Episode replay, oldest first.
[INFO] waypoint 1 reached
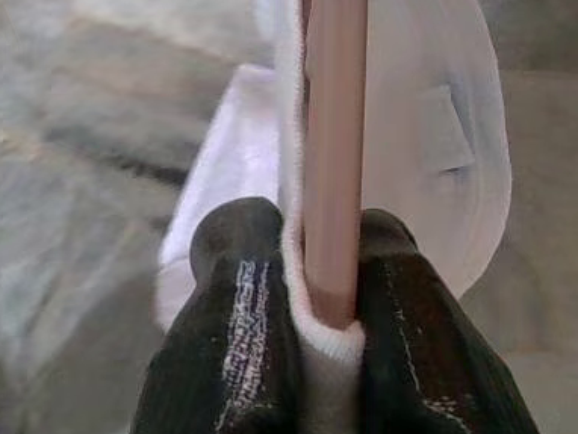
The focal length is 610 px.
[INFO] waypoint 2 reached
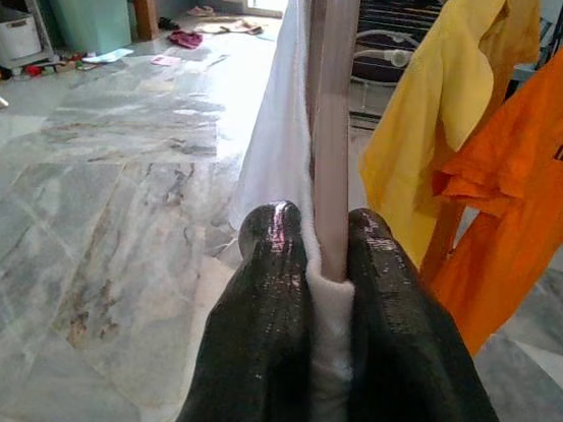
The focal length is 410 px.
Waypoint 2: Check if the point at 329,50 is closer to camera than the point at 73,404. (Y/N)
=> Y.
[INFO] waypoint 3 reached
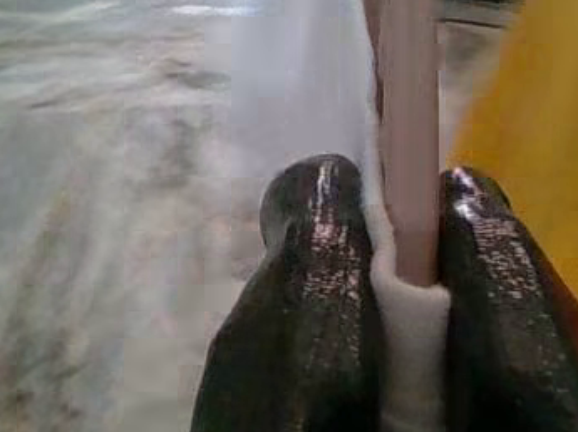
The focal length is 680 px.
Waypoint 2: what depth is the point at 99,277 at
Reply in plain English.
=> 1024 millimetres or so.
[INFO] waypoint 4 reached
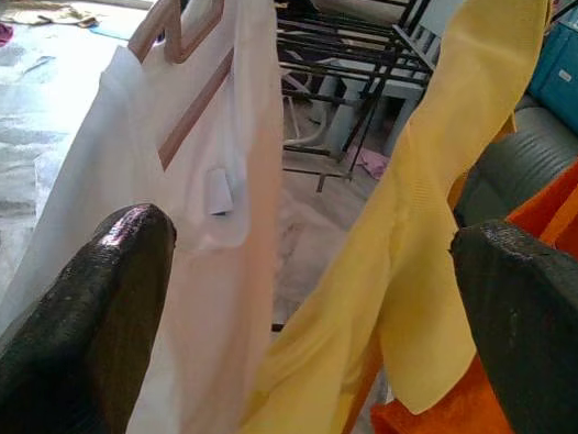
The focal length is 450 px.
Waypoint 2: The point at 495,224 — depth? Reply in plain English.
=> The depth is 481 millimetres.
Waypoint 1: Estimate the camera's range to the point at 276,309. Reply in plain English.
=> 64 millimetres or so.
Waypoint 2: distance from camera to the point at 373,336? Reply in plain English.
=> Depth: 60 millimetres.
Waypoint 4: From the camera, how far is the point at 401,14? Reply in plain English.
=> Estimated at 1154 millimetres.
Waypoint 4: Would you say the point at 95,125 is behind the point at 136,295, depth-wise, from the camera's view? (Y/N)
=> Y.
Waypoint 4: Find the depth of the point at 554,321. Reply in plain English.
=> 68 millimetres or so.
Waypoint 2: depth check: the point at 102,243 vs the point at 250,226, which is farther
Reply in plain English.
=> The point at 102,243 is the farther one.
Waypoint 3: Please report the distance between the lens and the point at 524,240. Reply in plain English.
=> 71 millimetres from the camera.
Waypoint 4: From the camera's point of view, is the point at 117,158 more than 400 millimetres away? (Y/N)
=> N.
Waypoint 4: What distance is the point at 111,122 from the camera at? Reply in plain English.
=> Approximately 169 millimetres.
